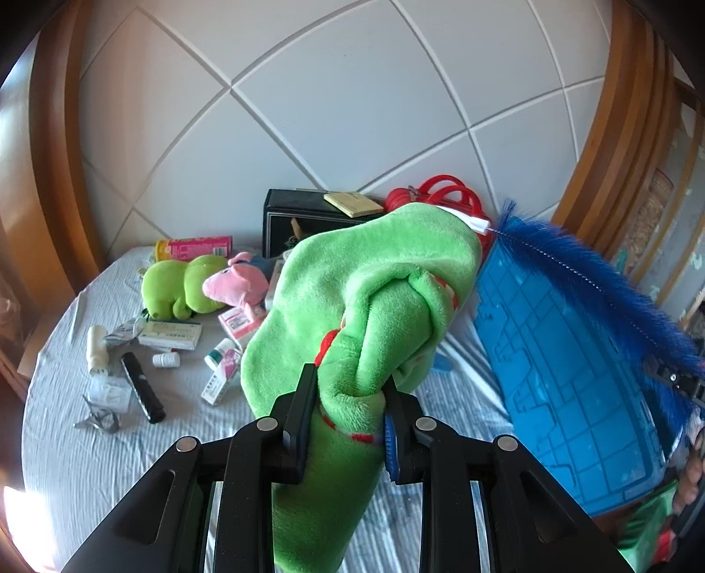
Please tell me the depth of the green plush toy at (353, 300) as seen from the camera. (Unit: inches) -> Around 4.4 inches
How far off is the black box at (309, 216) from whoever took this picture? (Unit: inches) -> Around 22.3 inches
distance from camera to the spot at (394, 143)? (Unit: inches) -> Around 23.2 inches
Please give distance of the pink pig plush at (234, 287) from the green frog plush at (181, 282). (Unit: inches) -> Around 5.5 inches
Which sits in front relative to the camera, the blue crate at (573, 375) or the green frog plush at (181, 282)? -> The blue crate
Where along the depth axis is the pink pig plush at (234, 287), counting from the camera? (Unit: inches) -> Around 17.3 inches
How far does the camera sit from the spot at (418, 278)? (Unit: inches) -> Around 4.5 inches
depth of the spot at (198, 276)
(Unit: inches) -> Around 18.6 inches
